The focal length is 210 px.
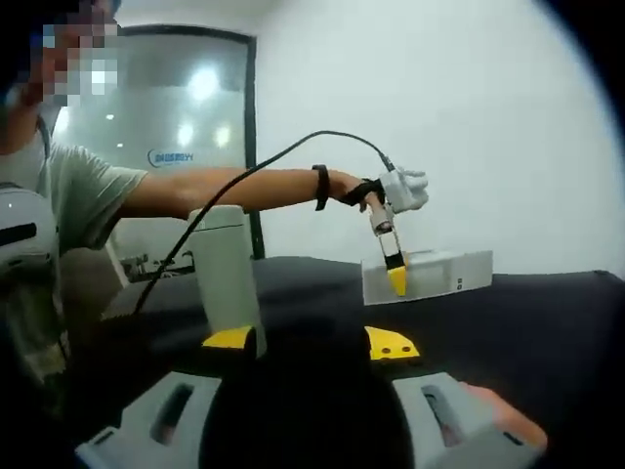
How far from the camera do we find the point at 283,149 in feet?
2.75

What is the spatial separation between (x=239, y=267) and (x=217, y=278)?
0.03m

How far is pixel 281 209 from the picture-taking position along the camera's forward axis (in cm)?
89.8

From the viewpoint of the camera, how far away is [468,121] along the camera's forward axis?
311 millimetres

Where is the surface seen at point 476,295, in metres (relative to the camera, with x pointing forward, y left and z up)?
(0.245, -0.269, -0.101)

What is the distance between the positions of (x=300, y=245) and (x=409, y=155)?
534mm

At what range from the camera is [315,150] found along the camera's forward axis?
0.69m

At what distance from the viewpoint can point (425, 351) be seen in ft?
0.53

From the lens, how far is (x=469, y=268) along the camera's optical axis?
265 mm

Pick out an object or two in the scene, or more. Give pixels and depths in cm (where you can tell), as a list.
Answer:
- box (430, 276): 28.3 cm
- bench (547, 322)

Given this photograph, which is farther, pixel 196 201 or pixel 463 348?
pixel 196 201

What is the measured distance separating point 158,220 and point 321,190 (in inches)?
33.81

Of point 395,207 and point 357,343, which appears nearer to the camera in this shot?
point 357,343

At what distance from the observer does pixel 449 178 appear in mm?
379

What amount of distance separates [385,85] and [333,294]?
568mm

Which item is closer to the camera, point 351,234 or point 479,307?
point 479,307

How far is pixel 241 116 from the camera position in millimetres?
1005

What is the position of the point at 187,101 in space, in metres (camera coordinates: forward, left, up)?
(0.789, 0.663, 0.711)
